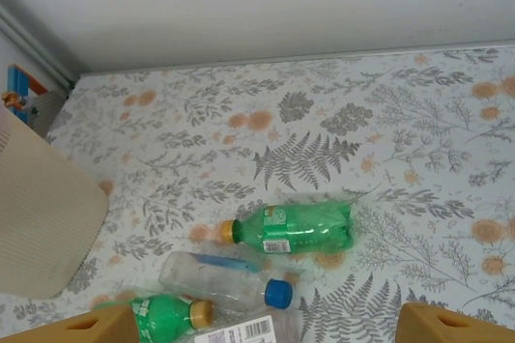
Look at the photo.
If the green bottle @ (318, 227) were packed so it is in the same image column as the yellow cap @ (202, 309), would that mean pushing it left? yes
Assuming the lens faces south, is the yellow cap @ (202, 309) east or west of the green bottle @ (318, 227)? east
